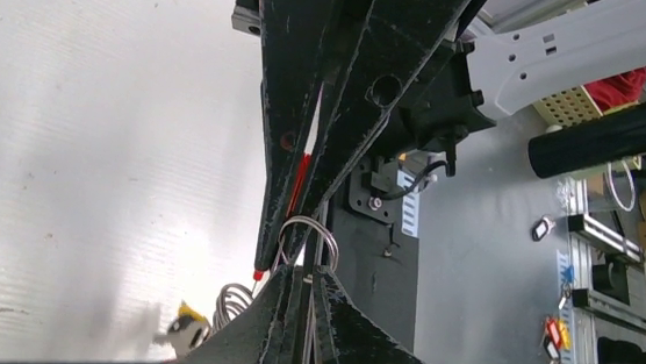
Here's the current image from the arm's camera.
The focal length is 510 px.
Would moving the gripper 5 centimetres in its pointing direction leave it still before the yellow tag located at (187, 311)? yes
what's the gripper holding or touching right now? a thin metal ring
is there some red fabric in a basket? yes, there's red fabric in a pale yellow basket at the upper right.
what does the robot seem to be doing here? handling metal rings, maybe key rings
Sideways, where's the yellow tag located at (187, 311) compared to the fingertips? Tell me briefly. Maybe 9.4 centimetres to the left.
